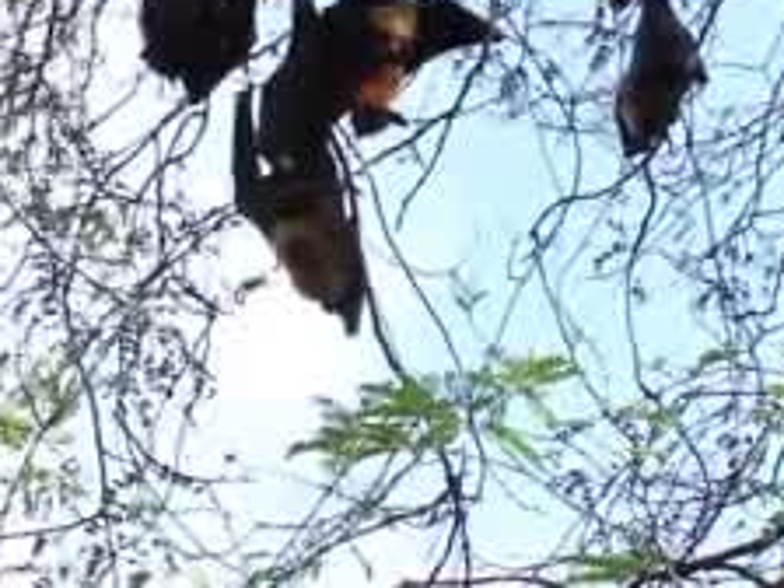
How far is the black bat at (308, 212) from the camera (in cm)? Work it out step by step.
Endpoints: (234, 109), (368, 295)
Real span: about 31.7 cm
Span in pixels = sqrt((368 - 234)^2 + (295 - 109)^2) = 229 px
Focal length: about 4320 px
Depth = focal length * real span / span in pixels = 4320 * 31.7 / 229 = 598.0 cm
